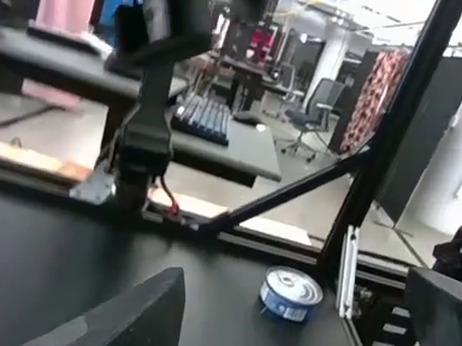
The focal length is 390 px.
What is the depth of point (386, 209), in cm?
405.1
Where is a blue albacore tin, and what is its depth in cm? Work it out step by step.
Location: (291, 293)
Edges: (263, 281), (314, 306)
Size in the image = sqrt((314 - 263)^2 + (306 - 281)^2) = 57 px
Physical size ≈ 7.7 cm
Distance from the camera = focal length * physical size / size in the image = 390 * 7.7 / 57 = 52.7 cm
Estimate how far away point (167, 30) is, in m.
0.20
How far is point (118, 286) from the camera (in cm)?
47.8
